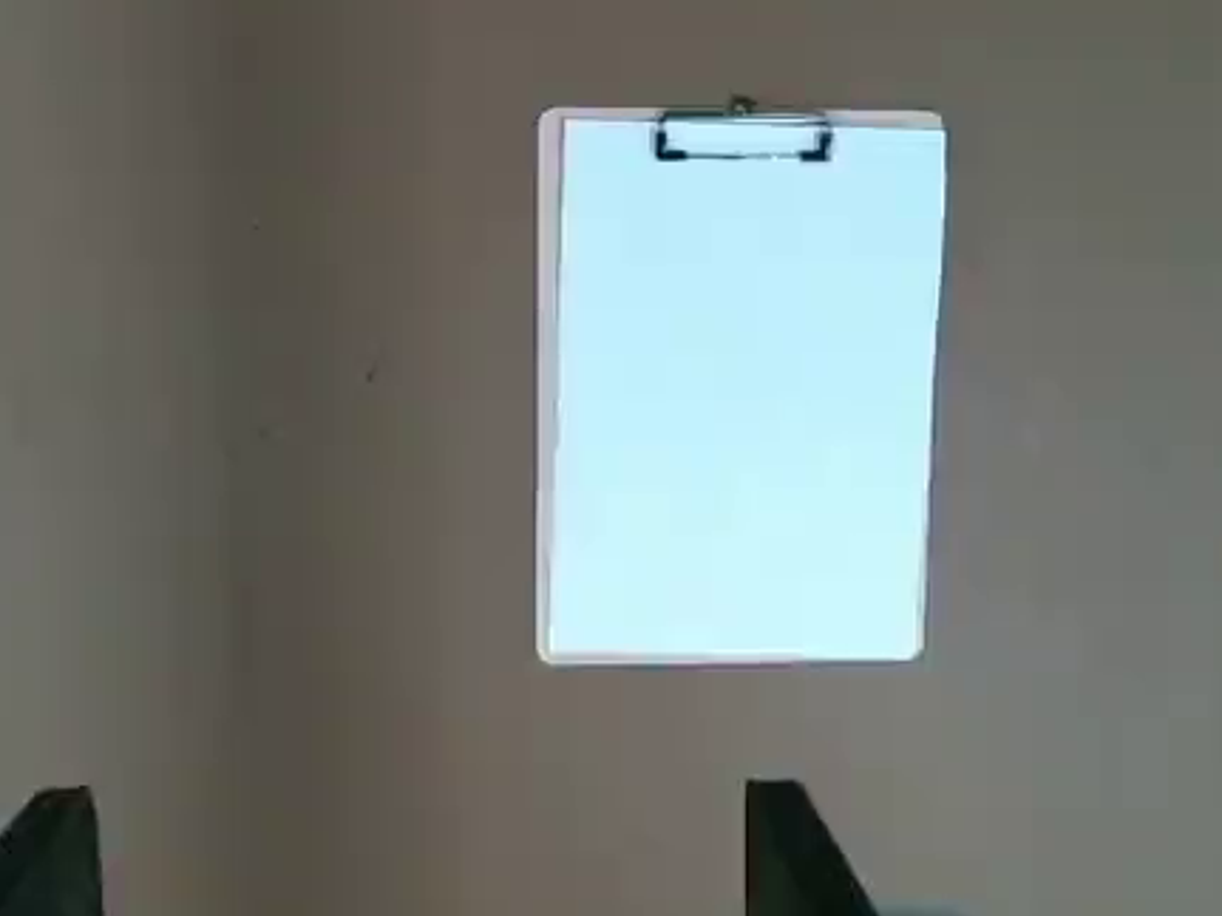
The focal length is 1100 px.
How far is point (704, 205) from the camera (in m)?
0.60
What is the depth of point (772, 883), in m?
0.12
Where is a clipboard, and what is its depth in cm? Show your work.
Position in the image: (735, 250)
Edge pixels: (741, 100), (741, 662)
Size in pixels = 662 − 100 = 562 px
Real size ≈ 31.4 cm
Distance from the camera = focal length × real size ÷ size in pixels = 1100 × 31.4 ÷ 562 = 61.5 cm
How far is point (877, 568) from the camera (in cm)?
62.2
